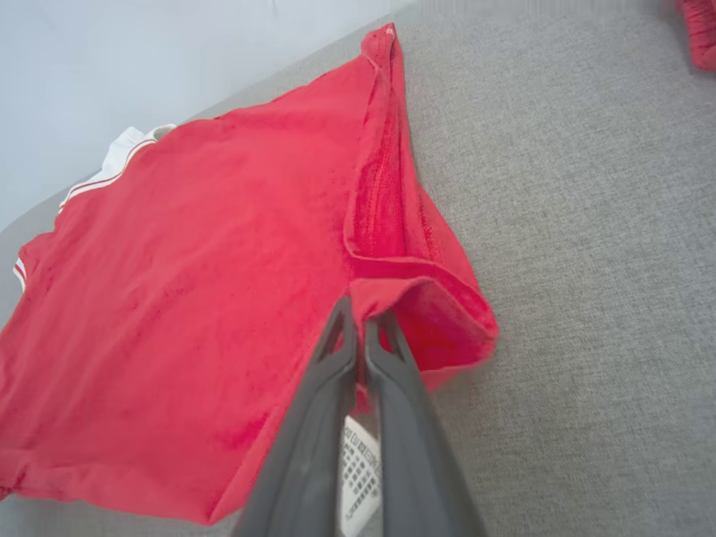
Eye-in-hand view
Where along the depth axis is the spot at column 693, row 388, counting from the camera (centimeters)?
Close to 12.0 centimeters.
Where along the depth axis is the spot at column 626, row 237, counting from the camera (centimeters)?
Close to 15.1 centimeters.
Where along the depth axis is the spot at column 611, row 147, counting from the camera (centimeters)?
Close to 17.3 centimeters.
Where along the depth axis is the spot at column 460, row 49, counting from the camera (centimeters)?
Close to 25.8 centimeters.
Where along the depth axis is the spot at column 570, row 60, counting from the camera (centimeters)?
Close to 21.0 centimeters.
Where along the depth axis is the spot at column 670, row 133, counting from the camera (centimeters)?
Close to 16.4 centimeters.
